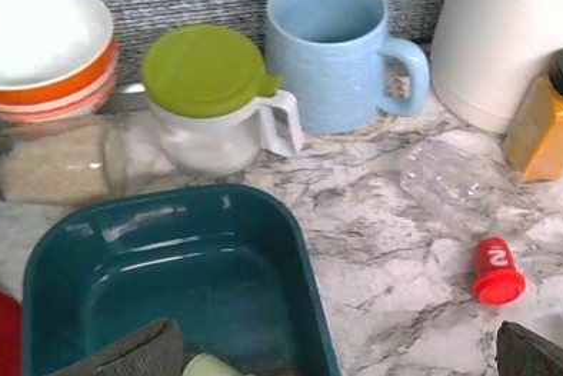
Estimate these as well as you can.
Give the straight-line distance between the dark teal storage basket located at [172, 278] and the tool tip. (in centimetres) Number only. 26.4
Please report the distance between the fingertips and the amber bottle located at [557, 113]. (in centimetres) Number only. 31.4
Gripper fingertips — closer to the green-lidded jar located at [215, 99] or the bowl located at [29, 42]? green-lidded jar
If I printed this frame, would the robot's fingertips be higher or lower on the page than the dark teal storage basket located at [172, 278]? lower
